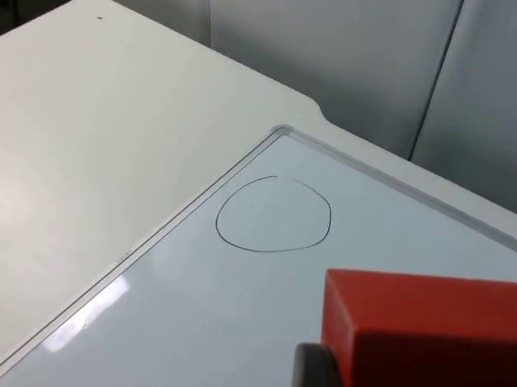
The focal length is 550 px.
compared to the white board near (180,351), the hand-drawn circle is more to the right in this shot.
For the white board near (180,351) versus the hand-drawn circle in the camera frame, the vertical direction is down.
